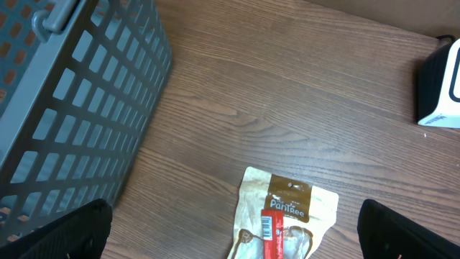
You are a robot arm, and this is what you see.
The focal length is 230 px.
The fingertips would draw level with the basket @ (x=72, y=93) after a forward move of 11.9 centimetres.
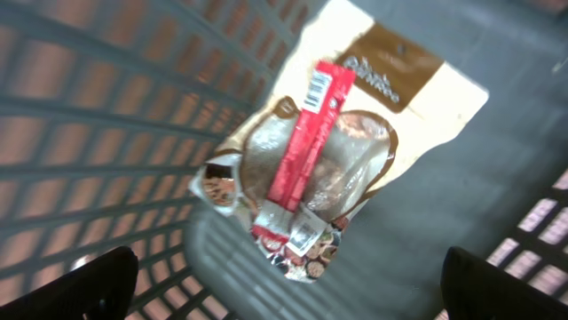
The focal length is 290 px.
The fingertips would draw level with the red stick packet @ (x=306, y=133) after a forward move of 15.7 centimetres.
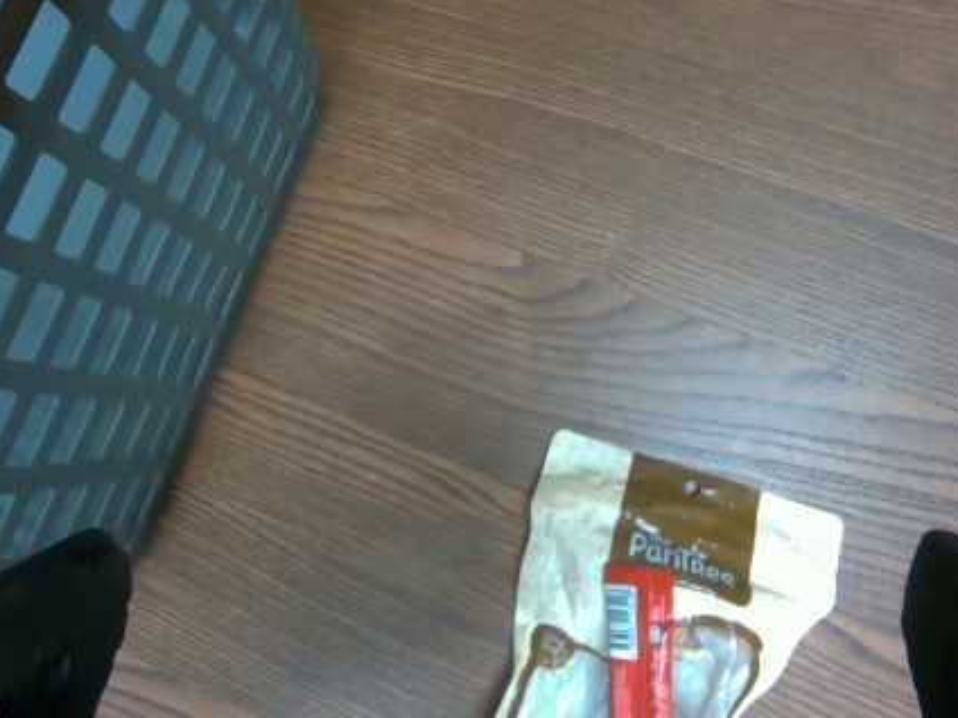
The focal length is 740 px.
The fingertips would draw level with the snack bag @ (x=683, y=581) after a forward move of 19.1 centimetres.
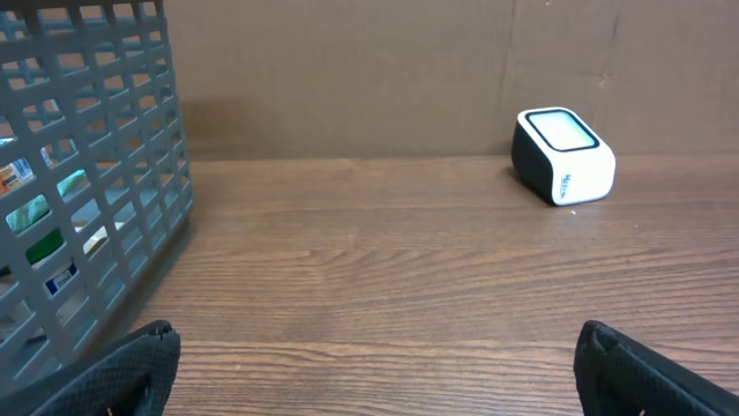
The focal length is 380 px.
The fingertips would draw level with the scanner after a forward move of 35.9 centimetres.
